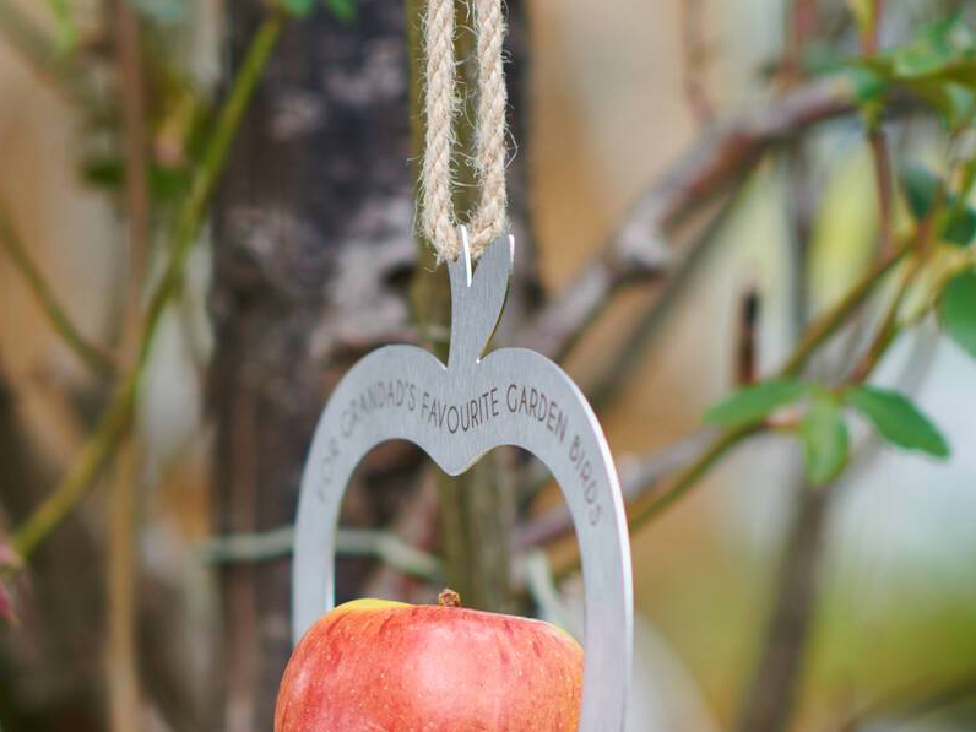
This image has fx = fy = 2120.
In the real scene, the green stem located at 155,305 and the surface at 424,644 are separated by 0.227 metres, point to point.
Of the apple shape cutout located at 594,500 and the green stem located at 155,305, the camera is farther from the green stem.
As the crow flies, the surface at 511,710 to the apple shape cutout located at 594,500 is 0.048 metres.
In this image, the depth of the surface at 424,644 is roughly 0.404 metres.
